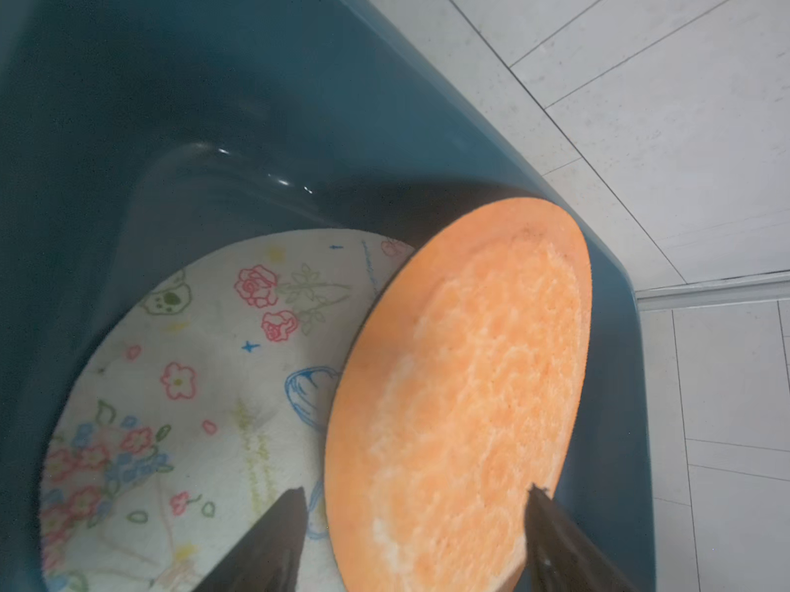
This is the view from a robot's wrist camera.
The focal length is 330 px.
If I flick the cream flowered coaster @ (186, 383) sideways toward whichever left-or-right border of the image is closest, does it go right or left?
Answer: left
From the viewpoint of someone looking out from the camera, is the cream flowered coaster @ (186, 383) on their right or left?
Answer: left
